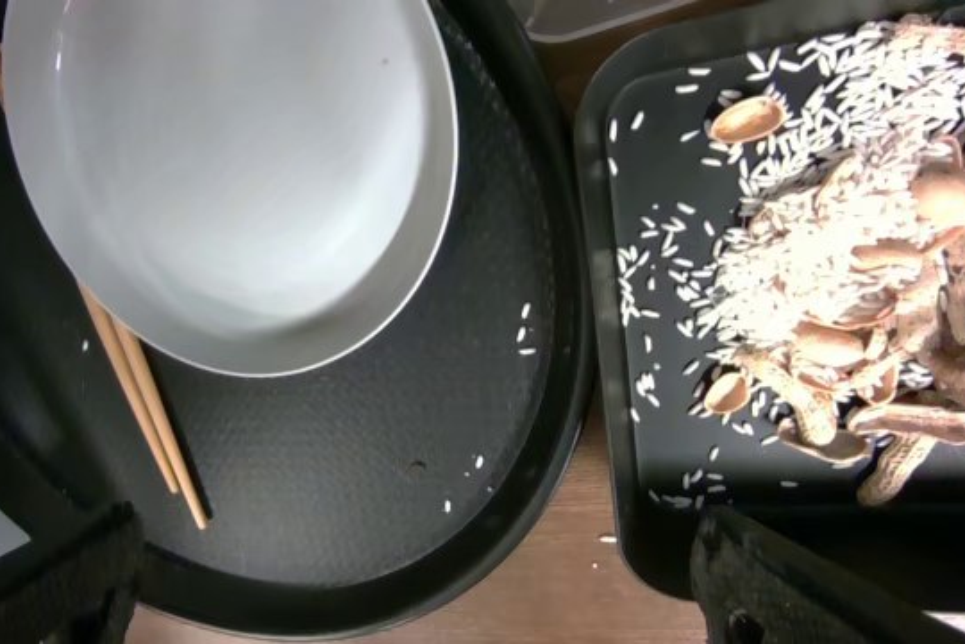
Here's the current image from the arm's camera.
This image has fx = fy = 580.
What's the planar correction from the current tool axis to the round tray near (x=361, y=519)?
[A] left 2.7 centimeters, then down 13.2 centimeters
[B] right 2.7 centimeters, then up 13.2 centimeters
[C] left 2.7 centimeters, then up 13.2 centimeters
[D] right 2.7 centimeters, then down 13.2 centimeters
[A] left 2.7 centimeters, then down 13.2 centimeters
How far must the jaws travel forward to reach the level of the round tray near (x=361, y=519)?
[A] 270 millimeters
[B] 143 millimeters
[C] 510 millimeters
[B] 143 millimeters
